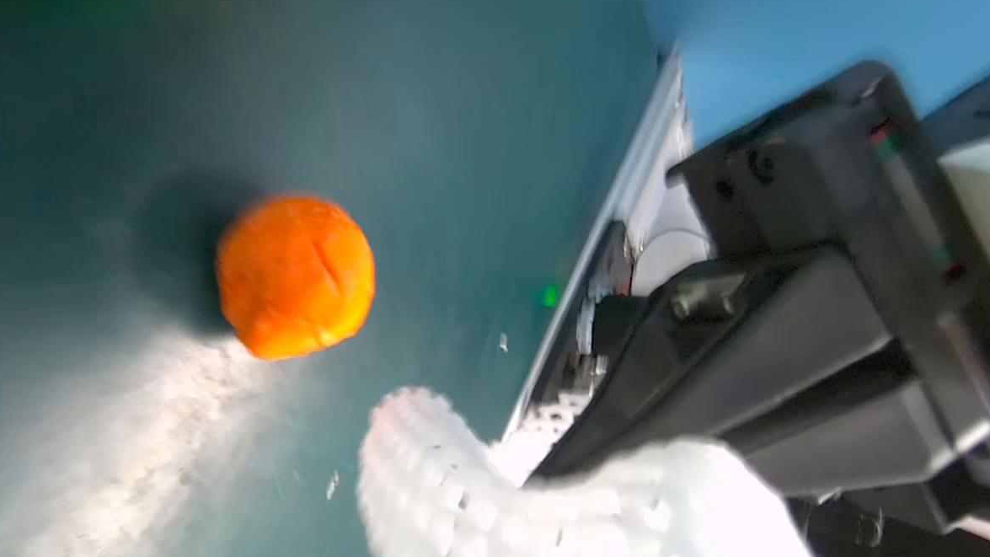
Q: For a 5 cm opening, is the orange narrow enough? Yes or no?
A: No
